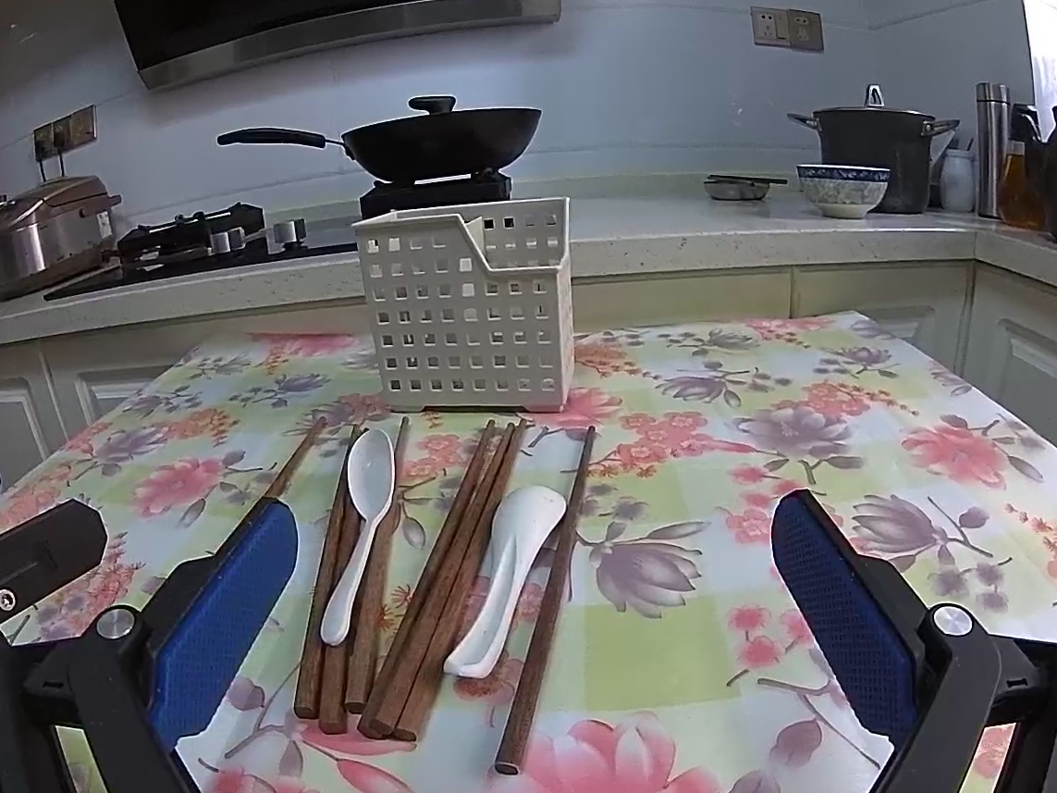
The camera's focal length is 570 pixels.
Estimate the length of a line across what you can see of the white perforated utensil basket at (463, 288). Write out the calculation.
Physical span: about 16.1 cm
Edge pixels: (461, 206), (467, 406)
Span in pixels = sqrt((467 - 461)^2 + (406 - 206)^2) = 200 px
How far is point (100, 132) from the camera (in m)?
1.045
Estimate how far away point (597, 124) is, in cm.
110.6
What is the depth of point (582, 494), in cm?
31.0
